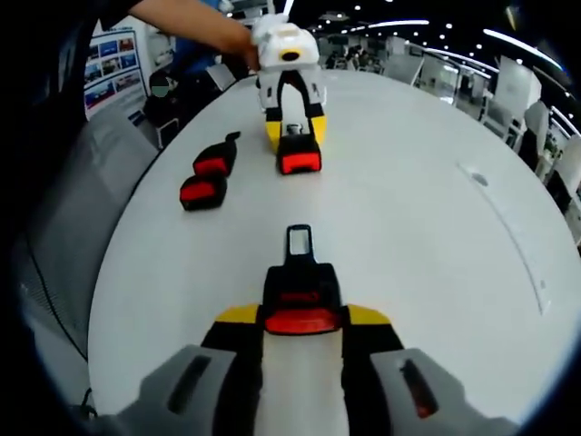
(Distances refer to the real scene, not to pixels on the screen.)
The vector from pixel column 179, row 123 to pixel column 329, row 311 has a length of 188.0 cm.
The vector from pixel column 221, row 199 to pixel column 294, row 331 has a length of 15.7 cm.
The vector from pixel column 205, row 184 to pixel column 310, row 100 has a length of 17.9 cm.
